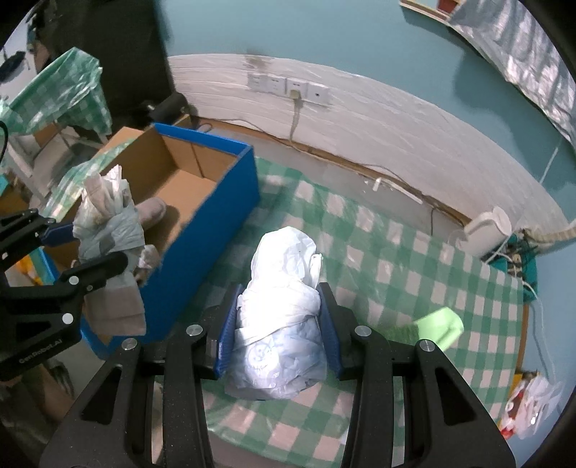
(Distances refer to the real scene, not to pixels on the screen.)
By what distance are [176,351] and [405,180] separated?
96.7cm

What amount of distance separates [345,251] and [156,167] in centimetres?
38.0

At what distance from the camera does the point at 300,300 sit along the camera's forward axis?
9.4 centimetres

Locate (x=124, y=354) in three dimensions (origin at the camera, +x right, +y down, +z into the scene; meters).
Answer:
(-0.054, 0.042, 0.055)

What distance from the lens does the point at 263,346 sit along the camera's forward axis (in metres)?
0.08

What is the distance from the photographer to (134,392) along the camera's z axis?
1.69 inches

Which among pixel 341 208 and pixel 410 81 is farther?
pixel 410 81

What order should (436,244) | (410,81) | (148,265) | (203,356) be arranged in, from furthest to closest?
(410,81) > (436,244) > (148,265) > (203,356)

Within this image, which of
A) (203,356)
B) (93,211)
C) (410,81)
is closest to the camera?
(203,356)

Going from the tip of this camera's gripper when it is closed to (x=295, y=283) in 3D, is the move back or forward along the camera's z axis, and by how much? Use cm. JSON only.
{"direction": "back", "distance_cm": 2.9}

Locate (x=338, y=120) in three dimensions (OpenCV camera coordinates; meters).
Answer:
(0.229, -0.426, 0.745)

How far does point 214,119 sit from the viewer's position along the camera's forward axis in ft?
3.37

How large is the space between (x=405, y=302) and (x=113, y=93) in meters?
1.21

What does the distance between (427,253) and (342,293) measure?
167 mm

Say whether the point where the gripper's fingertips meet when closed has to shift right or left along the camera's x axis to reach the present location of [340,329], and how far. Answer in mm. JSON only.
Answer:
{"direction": "right", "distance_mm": 23}

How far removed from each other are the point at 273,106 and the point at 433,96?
631mm

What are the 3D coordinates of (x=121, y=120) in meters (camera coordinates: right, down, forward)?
(-0.737, -0.528, 0.751)

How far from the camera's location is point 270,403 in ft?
0.71

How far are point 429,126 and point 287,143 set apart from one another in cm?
61.8

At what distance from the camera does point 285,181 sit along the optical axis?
36.5cm

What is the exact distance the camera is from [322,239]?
32.3 cm

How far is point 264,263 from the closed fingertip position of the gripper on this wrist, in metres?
0.03

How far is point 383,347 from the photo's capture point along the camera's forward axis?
0.06 m

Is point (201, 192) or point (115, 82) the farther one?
point (115, 82)

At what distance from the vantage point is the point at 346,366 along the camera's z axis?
0.201 ft

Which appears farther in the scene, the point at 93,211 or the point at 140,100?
the point at 140,100

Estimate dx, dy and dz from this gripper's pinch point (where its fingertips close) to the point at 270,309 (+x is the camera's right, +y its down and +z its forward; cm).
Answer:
(-0.4, -0.4, -3.8)
